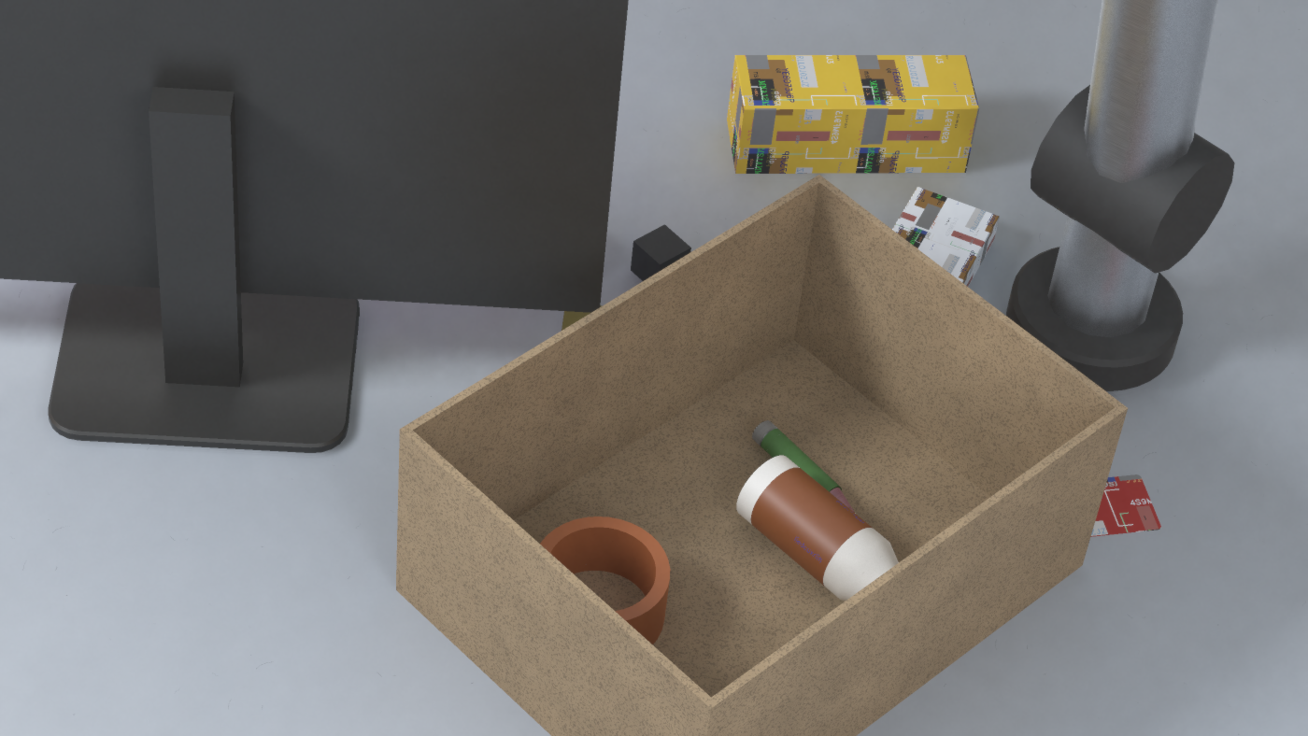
<question>Can you measure the box at pixel column 851, row 114 to the cube at pixel column 657, row 251? Measure in m. Answer in a sentence.</question>
<answer>In the real scene, the box at pixel column 851, row 114 and the cube at pixel column 657, row 251 are separated by 0.21 m, point to point.</answer>
<question>The box at pixel column 851, row 114 — depth? Measure in m. Answer in a sentence.</question>
<answer>Seen from the camera, the box at pixel column 851, row 114 lies at a depth of 2.36 m.</answer>
<question>Need depth of point column 740, row 203 from the camera. Measure in m. Answer in a sentence.</question>
<answer>The camera is separated from point column 740, row 203 by 2.38 m.</answer>
<question>Estimate the true distance between the monitor at pixel column 291, row 191 and the bottle at pixel column 814, row 528. Measure in m. Answer in a sentence.</question>
<answer>In the real scene, the monitor at pixel column 291, row 191 and the bottle at pixel column 814, row 528 are separated by 0.44 m, point to point.</answer>
<question>How far does the monitor at pixel column 291, row 191 lie from the point of view of this shot? Measure in m. Answer in a sentence.</question>
<answer>Looking through the camera, the monitor at pixel column 291, row 191 is about 2.08 m away.</answer>
